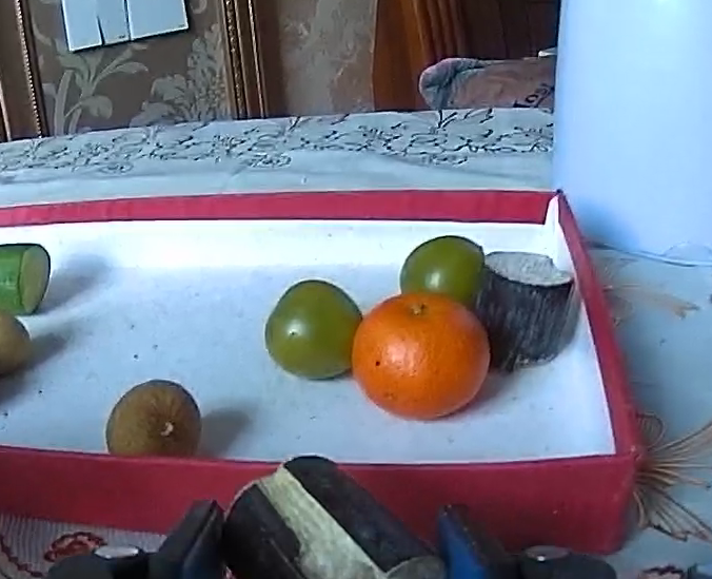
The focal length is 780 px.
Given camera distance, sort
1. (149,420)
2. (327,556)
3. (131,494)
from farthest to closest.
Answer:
(149,420) > (131,494) > (327,556)

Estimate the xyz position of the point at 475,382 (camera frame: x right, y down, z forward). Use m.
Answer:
(0.037, 0.028, 0.239)

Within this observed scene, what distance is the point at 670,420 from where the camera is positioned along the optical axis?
0.781 ft

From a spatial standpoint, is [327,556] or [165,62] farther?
[165,62]

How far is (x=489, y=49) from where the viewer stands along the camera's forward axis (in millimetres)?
1252

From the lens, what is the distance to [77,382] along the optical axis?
0.934ft

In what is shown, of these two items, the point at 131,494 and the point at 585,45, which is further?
the point at 585,45

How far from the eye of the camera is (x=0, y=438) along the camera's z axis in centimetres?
25.4

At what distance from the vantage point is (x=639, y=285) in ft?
1.08

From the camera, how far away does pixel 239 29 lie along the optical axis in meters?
1.10

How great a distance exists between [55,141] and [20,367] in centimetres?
43.1

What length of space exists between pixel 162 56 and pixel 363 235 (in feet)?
2.63

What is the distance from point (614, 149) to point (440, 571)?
28.9 centimetres

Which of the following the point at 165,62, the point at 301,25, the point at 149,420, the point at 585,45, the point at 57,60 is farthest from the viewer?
the point at 301,25

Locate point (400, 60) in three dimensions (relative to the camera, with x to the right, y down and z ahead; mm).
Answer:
(73, -370, 1233)

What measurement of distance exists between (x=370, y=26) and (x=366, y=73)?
8.1 centimetres

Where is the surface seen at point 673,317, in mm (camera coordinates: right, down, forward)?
(128, 10, 299)

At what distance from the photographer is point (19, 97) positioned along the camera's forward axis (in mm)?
938

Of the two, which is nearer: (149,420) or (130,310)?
(149,420)

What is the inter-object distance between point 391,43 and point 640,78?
3.103 ft

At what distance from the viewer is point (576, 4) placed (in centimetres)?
36.6

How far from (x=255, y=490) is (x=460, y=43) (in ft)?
3.87

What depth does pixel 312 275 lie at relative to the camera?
0.35 metres
